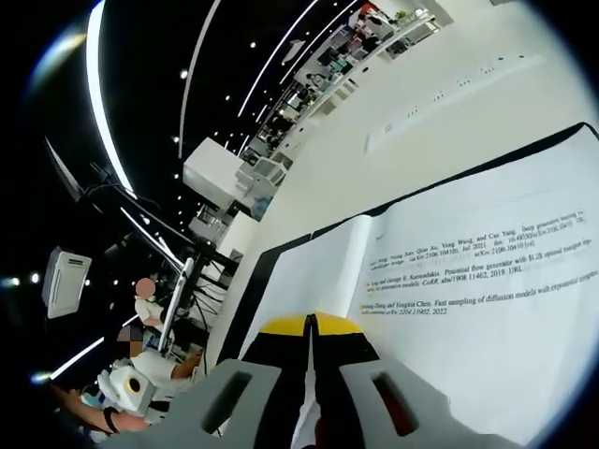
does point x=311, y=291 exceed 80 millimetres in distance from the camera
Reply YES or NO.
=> YES
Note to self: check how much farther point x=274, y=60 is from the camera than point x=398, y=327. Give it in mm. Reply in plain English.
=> Along the optical axis, point x=274, y=60 is offset behind point x=398, y=327 by 3750 millimetres.
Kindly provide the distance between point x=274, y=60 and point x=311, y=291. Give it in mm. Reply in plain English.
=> Straight-line distance, point x=274, y=60 to point x=311, y=291: 5936 millimetres.
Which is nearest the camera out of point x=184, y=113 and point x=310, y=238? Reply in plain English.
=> The nearer to the camera, of point x=184, y=113 and point x=310, y=238, is point x=310, y=238.
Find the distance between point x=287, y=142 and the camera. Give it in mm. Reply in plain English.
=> Point x=287, y=142 sits 2599 millimetres from the camera.
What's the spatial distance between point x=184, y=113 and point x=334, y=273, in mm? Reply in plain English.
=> Point x=184, y=113 and point x=334, y=273 are 4083 millimetres apart.
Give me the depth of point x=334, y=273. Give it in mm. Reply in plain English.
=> Point x=334, y=273 has a depth from the camera of 150 millimetres.
